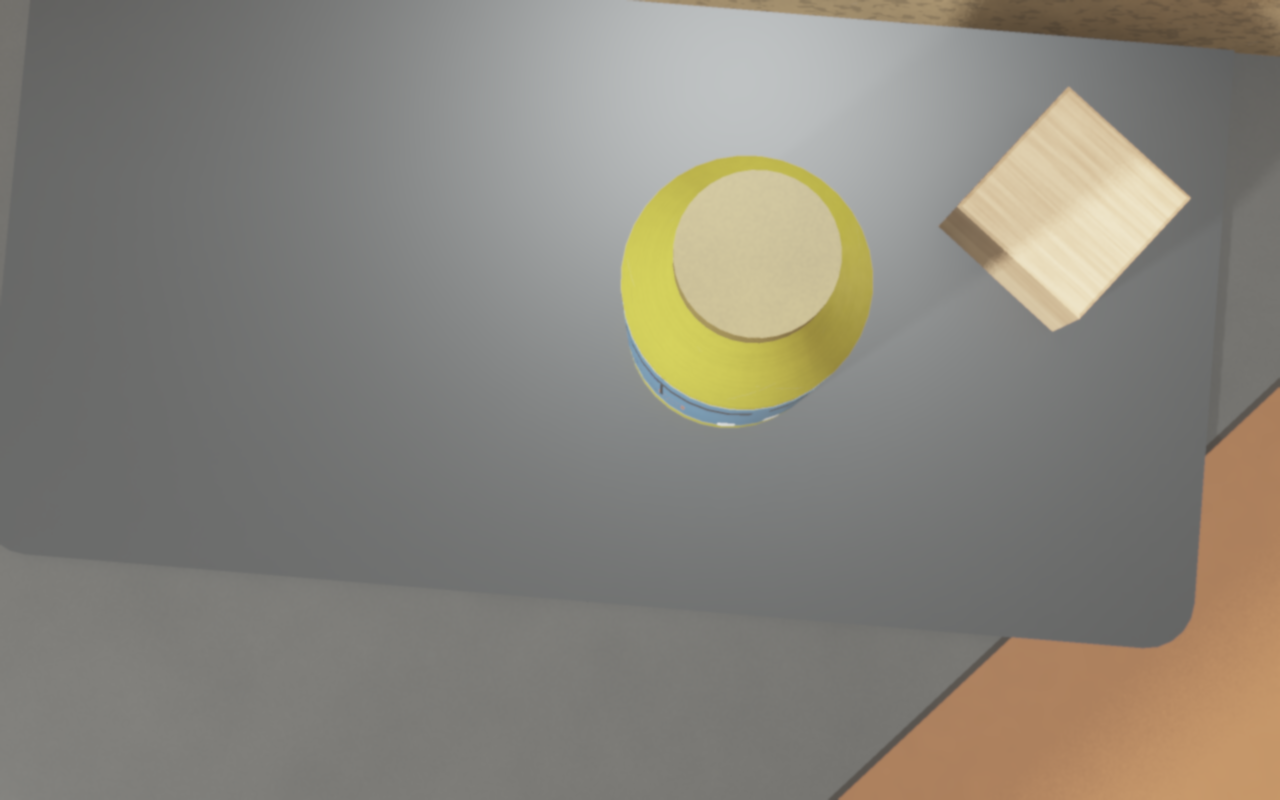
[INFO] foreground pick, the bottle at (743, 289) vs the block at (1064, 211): the bottle
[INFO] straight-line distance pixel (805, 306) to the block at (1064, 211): 138 mm
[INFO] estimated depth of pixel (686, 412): 543 mm
